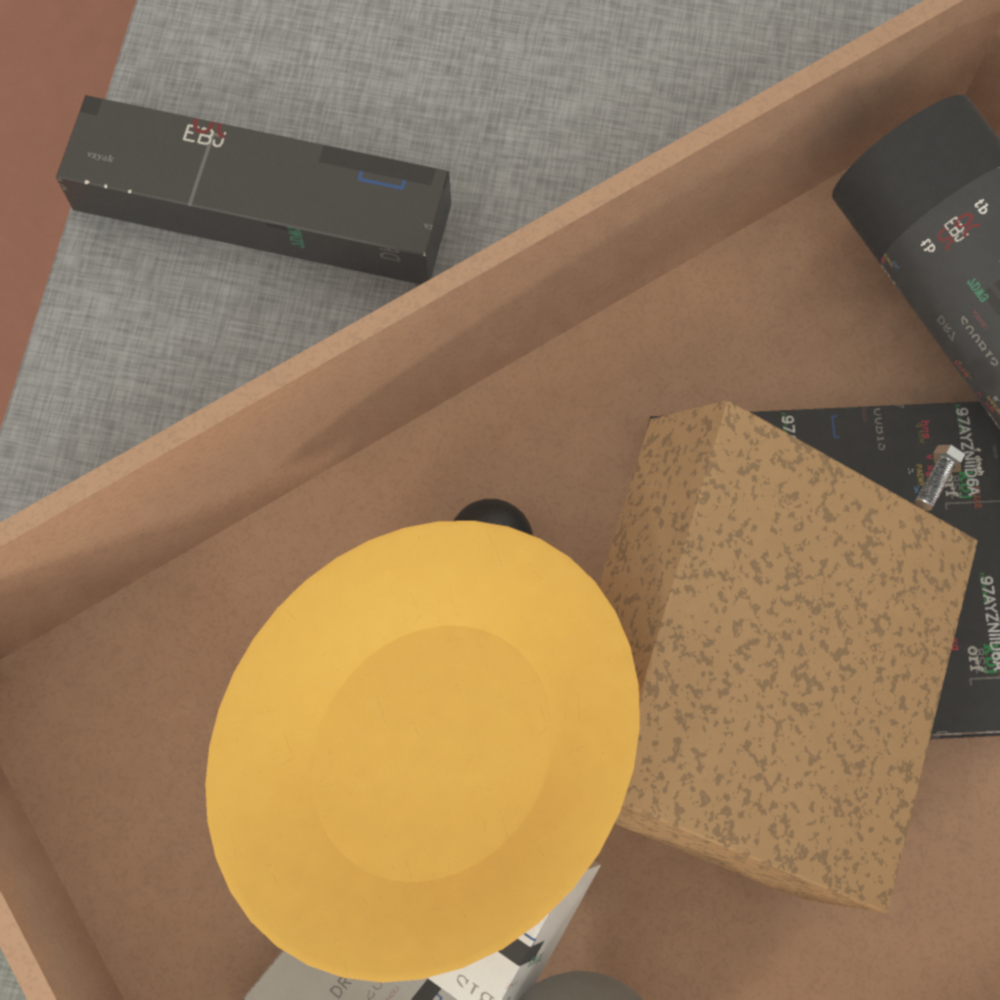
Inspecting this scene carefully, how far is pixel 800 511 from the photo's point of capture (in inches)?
26.07

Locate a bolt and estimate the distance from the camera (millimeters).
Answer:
[940, 474], 696 millimeters

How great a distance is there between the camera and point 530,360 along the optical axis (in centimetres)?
80.4

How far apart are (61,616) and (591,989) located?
0.990 ft

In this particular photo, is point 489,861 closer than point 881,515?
Yes

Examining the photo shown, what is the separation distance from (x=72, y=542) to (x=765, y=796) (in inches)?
12.07

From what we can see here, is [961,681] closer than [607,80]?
Yes

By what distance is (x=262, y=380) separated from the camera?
2.215 feet

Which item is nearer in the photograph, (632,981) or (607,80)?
(632,981)

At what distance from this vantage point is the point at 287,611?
67.8 centimetres

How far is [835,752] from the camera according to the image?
0.658m

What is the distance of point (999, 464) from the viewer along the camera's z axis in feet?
2.528

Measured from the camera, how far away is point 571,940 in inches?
28.27

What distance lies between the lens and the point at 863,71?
73.7 cm

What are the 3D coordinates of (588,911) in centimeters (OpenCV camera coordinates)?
(3.9, 18.3, 72.2)

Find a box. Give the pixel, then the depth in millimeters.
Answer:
(780,653), 650 millimeters

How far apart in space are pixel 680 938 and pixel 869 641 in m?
0.160

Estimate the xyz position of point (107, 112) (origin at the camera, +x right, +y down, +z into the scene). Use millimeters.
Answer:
(-196, -193, 811)

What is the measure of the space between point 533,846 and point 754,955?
0.172m
